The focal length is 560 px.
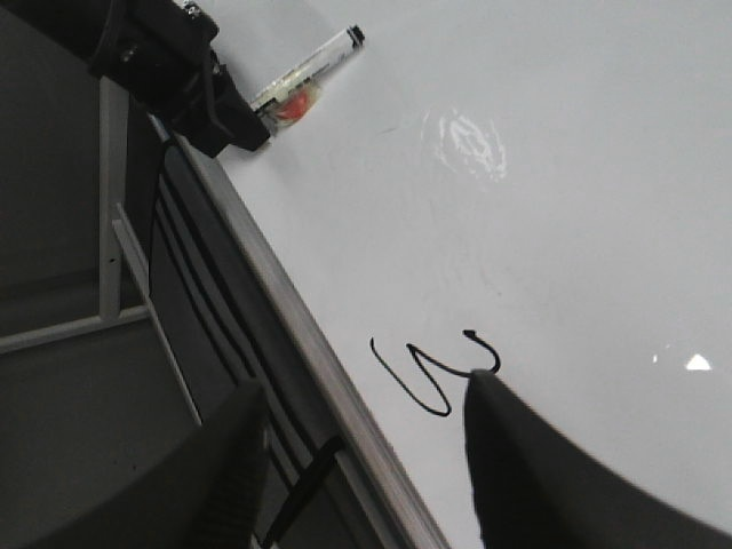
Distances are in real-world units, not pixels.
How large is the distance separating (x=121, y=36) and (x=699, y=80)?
1.031 feet

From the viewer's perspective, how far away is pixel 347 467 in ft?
1.49

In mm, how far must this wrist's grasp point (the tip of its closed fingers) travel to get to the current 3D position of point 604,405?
212

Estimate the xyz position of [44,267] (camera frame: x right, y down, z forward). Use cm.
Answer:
(-65.1, 0.9, 112.6)

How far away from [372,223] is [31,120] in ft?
2.42

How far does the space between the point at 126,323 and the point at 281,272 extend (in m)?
0.95

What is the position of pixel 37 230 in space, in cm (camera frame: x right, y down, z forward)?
(-61.6, -5.9, 104.3)

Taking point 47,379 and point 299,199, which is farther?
point 47,379

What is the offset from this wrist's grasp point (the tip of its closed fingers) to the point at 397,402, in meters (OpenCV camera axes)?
(0.016, 0.055, 0.230)

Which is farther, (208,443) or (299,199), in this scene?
(299,199)

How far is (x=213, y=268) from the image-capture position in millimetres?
569

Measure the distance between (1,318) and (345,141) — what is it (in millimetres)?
1059

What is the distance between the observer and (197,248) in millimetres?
591

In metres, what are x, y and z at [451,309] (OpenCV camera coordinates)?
(0.049, 0.028, 0.340)

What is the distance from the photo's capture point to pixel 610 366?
29.0cm

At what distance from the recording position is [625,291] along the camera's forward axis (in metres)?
0.29

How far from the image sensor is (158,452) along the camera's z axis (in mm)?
1115

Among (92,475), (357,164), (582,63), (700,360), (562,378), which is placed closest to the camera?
(700,360)

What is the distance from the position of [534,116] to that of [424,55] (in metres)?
0.09

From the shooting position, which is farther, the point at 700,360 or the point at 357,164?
the point at 357,164

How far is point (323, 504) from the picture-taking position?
1.674ft

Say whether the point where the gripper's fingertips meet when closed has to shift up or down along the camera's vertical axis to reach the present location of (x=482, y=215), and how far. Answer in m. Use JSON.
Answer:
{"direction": "up", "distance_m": 0.060}

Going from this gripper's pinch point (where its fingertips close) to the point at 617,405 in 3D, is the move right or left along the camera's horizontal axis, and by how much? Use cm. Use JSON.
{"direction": "right", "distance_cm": 12.4}

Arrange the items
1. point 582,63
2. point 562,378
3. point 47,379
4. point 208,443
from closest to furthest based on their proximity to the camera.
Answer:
point 208,443 < point 562,378 < point 582,63 < point 47,379

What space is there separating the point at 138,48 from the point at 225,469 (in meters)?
0.31

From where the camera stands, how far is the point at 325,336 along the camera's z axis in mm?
383

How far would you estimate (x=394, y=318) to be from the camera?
1.178 feet
